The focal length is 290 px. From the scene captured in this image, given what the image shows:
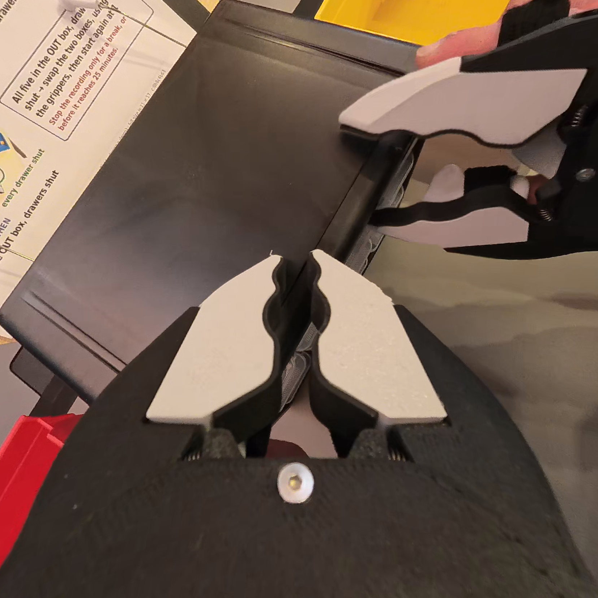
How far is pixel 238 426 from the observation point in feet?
0.23

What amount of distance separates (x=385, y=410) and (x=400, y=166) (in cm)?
13.7

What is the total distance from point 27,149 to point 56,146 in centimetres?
1.7

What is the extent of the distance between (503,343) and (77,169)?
426mm

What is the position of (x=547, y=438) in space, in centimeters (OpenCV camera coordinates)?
(24.7, 13.7, 30.1)

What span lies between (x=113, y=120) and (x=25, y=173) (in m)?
0.07

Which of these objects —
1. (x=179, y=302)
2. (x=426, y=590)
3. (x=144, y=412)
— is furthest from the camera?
(x=179, y=302)

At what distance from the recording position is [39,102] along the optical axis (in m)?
0.19

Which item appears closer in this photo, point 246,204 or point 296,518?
point 296,518

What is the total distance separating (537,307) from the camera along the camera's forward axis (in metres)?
0.32

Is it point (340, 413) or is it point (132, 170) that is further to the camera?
point (132, 170)

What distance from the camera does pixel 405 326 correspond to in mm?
88

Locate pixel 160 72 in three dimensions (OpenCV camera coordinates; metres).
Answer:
(-0.112, -0.183, 0.222)

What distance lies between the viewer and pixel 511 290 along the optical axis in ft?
1.07

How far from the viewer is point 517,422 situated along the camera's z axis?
0.31 metres

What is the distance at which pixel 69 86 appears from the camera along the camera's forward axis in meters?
0.20

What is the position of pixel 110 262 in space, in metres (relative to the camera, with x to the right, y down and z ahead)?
(-0.105, -0.021, 0.161)

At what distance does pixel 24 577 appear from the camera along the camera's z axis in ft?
0.15

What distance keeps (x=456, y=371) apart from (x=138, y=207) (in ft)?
0.57

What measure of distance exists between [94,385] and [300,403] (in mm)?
232

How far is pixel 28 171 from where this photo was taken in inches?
7.77

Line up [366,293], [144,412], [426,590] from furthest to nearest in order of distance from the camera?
[366,293], [144,412], [426,590]
